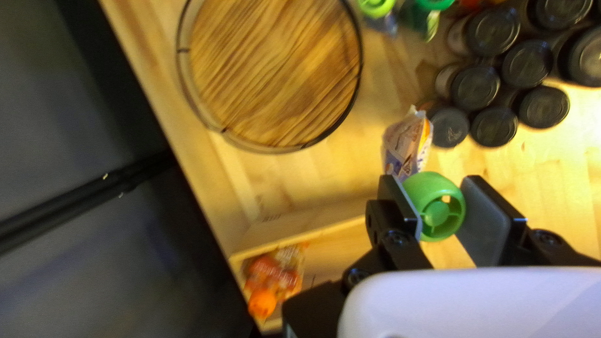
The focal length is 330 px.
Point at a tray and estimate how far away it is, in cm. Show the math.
Location: (275, 62)
Opposite edges: (180, 76), (361, 76)
Size in pixels = 361 − 180 = 181 px
Physical size ≈ 24.6 cm
Distance = focal length × physical size ÷ size in pixels = 330 × 24.6 ÷ 181 = 44.9 cm
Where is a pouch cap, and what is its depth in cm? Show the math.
Location: (442, 194)
Opposite edges: (426, 171), (448, 236)
Size in pixels = √((448 − 426)² + (236 − 171)²) = 69 px
Physical size ≈ 3.1 cm
Distance = focal length × physical size ÷ size in pixels = 330 × 3.1 ÷ 69 = 14.8 cm
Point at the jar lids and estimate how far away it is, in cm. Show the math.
Location: (495, 127)
Opposite edges: (493, 106), (493, 147)
Size in pixels = 147 − 106 = 41 px
Physical size ≈ 4.1 cm
Distance = focal length × physical size ÷ size in pixels = 330 × 4.1 ÷ 41 = 33.0 cm
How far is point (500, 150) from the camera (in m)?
0.433
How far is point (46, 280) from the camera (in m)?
0.458
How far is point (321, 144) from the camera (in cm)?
47.8
